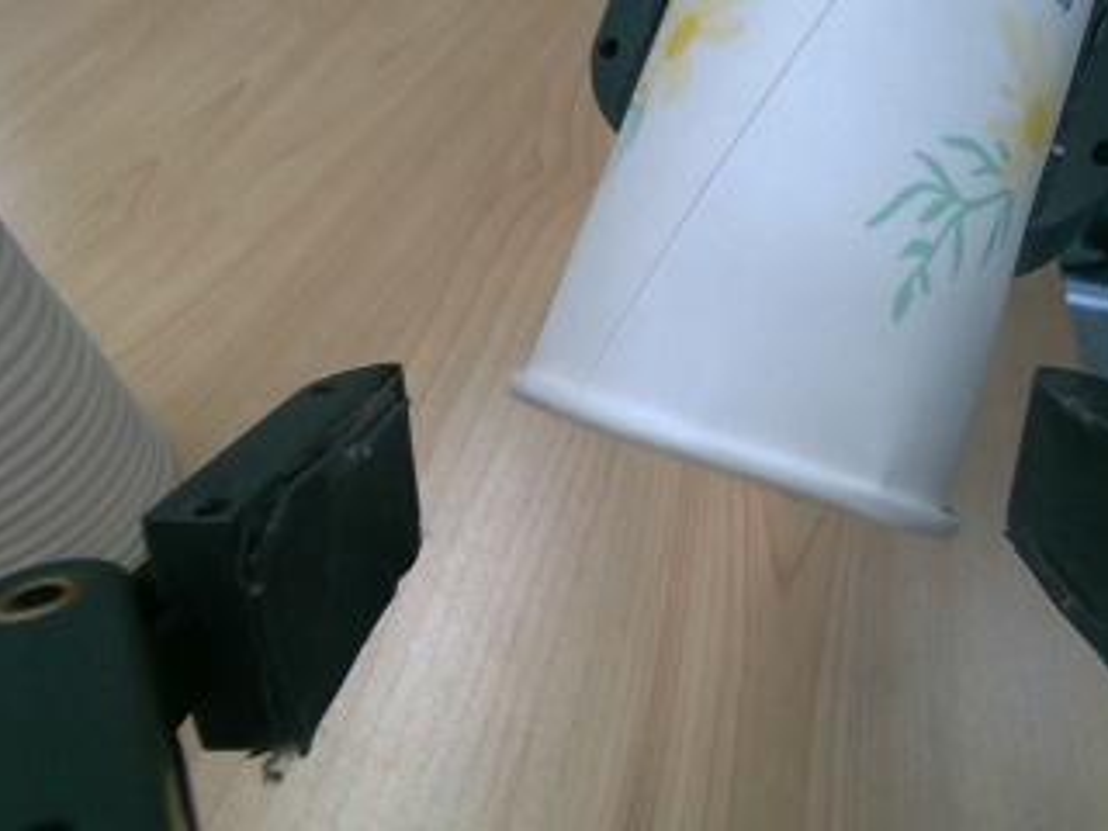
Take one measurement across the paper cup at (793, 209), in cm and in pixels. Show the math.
Physical span ≈ 4.9 cm
Edges: (612, 162), (1013, 268)
Span in pixels = √((1013 − 612)² + (268 − 162)²) = 415 px
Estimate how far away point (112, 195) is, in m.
0.300
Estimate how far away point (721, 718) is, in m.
0.185
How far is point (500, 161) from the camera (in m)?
0.333
